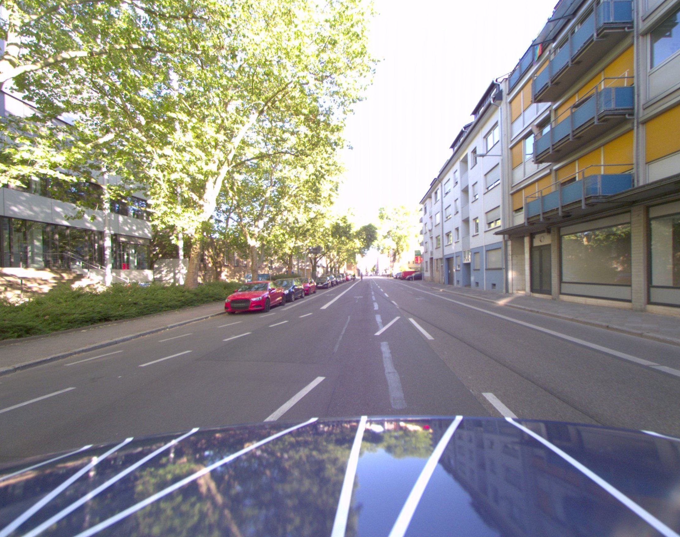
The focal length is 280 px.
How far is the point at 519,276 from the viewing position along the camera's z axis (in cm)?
1588

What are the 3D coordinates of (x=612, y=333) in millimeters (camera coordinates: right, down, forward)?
(7134, 1686, 6653)

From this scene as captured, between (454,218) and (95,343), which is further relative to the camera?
(454,218)

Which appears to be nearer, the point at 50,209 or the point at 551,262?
the point at 551,262

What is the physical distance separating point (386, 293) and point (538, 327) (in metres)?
14.3

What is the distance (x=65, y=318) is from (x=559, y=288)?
18.4 meters

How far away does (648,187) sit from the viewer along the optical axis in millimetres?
7963

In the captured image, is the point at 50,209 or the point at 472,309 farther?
the point at 50,209

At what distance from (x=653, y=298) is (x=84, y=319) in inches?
691

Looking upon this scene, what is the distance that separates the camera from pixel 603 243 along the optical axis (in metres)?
11.7

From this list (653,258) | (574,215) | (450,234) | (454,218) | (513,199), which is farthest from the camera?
(450,234)

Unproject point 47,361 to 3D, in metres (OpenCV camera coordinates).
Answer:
(-6.26, 2.02, 6.64)

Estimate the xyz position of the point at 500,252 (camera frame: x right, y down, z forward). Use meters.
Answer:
(10.74, -1.09, 17.74)

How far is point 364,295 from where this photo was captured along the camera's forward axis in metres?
20.8

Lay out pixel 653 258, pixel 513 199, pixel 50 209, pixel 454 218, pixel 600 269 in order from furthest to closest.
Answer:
1. pixel 454 218
2. pixel 50 209
3. pixel 513 199
4. pixel 600 269
5. pixel 653 258

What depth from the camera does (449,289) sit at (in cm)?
2356

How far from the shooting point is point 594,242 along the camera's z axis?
38.5 ft

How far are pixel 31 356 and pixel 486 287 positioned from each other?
22.0 m

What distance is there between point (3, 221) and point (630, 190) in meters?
31.1

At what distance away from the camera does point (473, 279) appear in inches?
885

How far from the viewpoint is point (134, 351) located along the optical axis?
7373 mm

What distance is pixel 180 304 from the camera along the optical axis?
13.7 m

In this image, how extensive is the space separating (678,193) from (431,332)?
764 cm
